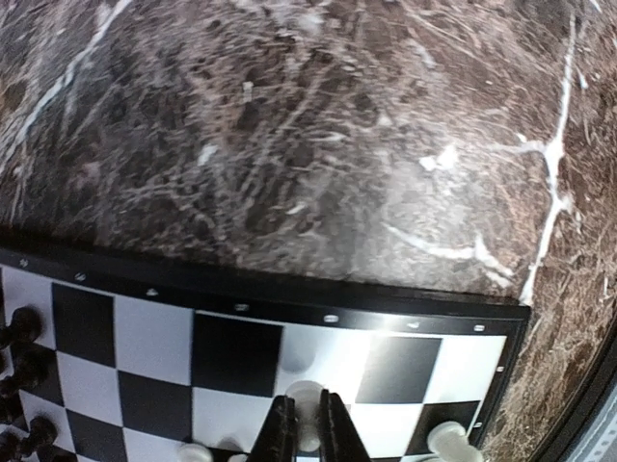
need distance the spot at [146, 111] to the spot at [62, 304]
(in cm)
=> Approximately 8.6 cm.
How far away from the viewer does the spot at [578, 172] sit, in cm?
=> Approximately 13.2 cm.
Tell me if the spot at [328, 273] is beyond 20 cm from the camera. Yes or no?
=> No.
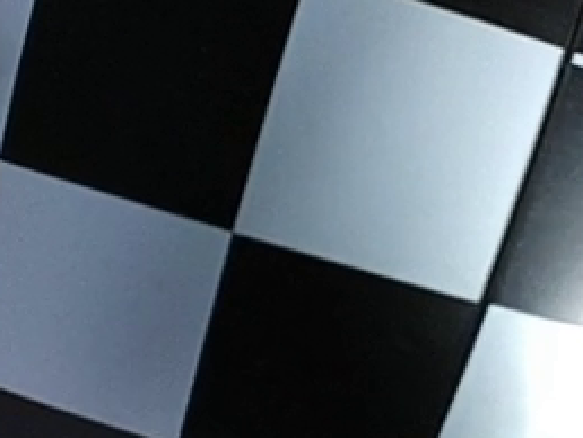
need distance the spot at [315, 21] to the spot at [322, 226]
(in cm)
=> Approximately 2.5 cm.
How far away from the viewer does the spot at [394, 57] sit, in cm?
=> Approximately 8.8 cm.
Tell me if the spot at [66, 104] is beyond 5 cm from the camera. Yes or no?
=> Yes.
